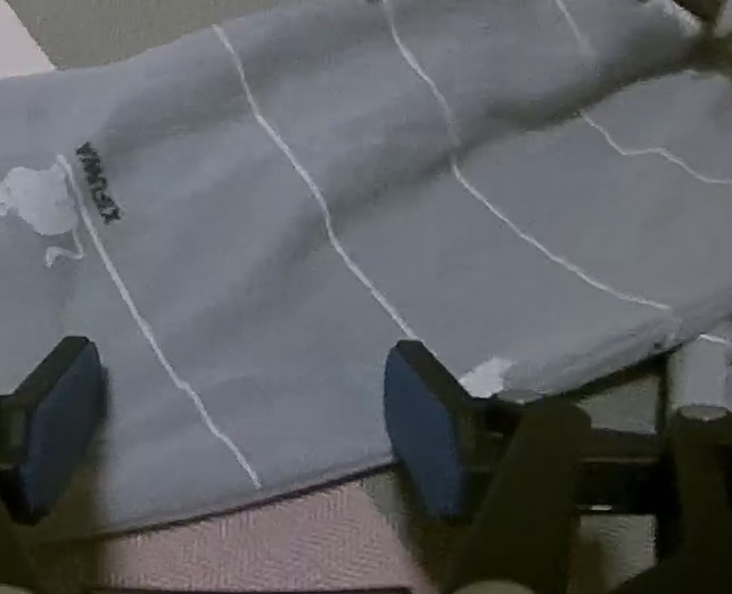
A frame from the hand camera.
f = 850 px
Check whether the spot at pixel <304, 387> lies at a greater depth than the spot at pixel <502, 62>.
No.
What's the depth of the spot at pixel <19, 272> in this frame? Report lengths in inches.
Approximately 6.6 inches.
Okay, the spot at pixel <74, 333> versus the spot at pixel <68, 13>: which one's closer to the camera?
The spot at pixel <74, 333> sits closer.
